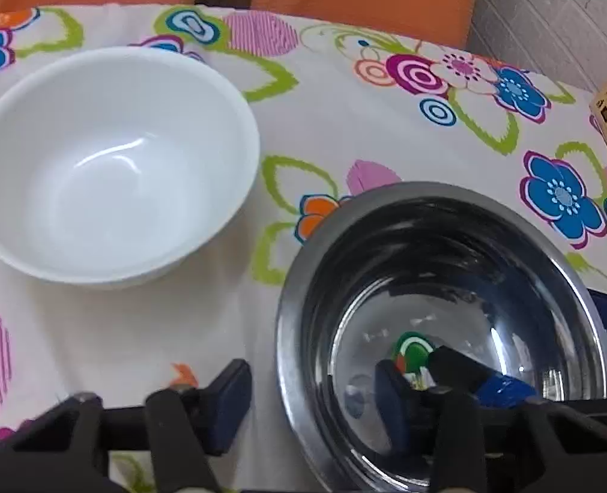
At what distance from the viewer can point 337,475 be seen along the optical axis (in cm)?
11.6

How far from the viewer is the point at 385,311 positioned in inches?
7.14

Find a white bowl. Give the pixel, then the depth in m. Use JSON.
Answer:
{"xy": [110, 161], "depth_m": 0.202}

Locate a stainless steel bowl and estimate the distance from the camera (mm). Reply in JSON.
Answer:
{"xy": [434, 253], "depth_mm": 188}

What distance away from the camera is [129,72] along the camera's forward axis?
180 millimetres

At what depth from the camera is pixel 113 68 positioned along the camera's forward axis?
0.18 m

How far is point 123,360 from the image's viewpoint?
0.521 ft

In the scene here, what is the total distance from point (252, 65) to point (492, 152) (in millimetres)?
168

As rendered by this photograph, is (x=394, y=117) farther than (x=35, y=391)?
Yes

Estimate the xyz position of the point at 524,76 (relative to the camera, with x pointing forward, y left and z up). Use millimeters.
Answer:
(356, -201, 159)

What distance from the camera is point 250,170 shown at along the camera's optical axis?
156 millimetres

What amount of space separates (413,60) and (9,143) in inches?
10.98

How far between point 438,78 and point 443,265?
18.4 centimetres

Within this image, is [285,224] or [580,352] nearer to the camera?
[580,352]

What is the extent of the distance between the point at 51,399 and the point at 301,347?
9.9 centimetres

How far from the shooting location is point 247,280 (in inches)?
7.44

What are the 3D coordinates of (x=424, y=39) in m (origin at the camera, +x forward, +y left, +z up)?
(0.715, -0.210, 0.369)

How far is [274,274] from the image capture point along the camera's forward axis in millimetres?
193

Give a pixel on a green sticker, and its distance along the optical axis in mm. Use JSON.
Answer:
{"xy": [413, 345], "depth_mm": 177}

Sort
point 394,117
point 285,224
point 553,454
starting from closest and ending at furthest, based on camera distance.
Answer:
point 553,454 < point 285,224 < point 394,117
